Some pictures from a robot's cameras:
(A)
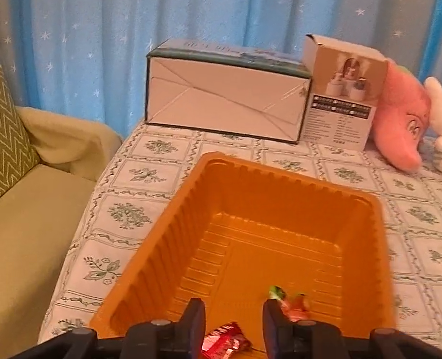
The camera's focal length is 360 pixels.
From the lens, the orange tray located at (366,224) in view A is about 367 mm away.
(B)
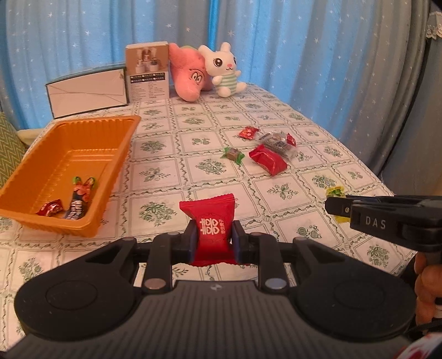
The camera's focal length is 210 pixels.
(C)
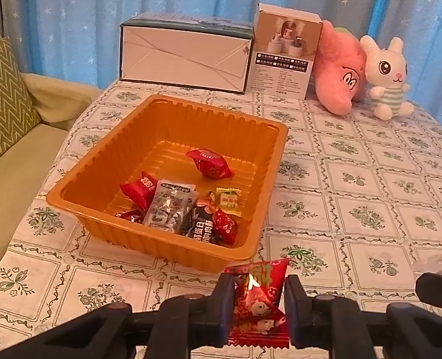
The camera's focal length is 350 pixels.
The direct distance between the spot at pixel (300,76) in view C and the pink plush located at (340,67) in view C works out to 93 mm.
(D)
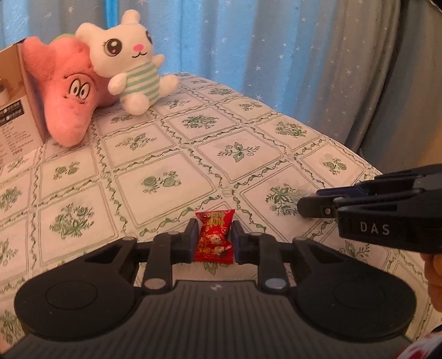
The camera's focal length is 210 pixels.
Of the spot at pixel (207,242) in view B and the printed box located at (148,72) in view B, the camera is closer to the spot at pixel (207,242) in view B.
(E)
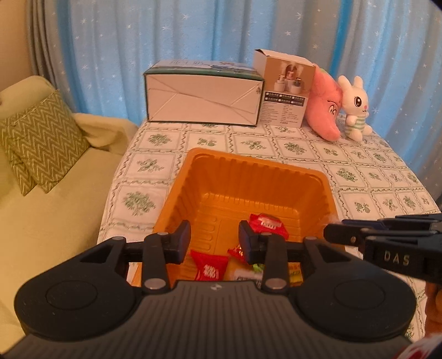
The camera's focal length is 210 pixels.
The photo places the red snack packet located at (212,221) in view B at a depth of 143 mm.
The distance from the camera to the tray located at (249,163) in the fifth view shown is 292 mm.
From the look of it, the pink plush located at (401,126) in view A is 601 mm from the camera.
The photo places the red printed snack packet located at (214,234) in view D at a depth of 142 mm.
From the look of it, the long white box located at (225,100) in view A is 590 mm from the camera.
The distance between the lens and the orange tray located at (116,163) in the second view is 261 mm.
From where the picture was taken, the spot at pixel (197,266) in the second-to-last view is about 143 mm away.
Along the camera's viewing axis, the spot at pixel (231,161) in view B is 385 mm out.
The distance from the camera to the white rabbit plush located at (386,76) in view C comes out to 657 mm.
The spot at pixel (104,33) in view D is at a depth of 222 mm.
